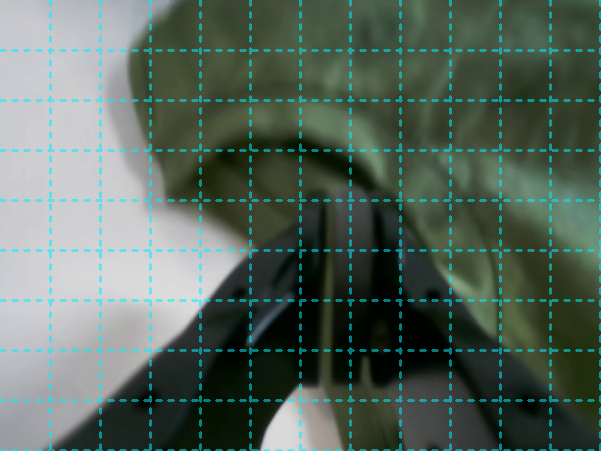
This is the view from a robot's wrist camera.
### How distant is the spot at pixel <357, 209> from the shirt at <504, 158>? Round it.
6 inches

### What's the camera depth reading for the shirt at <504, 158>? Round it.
9 inches

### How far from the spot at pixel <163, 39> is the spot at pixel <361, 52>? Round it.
4 inches

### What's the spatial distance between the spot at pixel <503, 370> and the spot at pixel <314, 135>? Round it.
6 inches

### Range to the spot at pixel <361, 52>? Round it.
9 inches

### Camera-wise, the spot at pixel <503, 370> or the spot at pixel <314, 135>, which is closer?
the spot at pixel <503, 370>

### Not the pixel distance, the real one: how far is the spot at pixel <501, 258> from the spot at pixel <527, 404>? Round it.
7 inches

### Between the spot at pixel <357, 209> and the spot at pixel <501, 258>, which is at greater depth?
the spot at pixel <501, 258>

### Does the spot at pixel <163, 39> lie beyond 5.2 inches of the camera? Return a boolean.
true

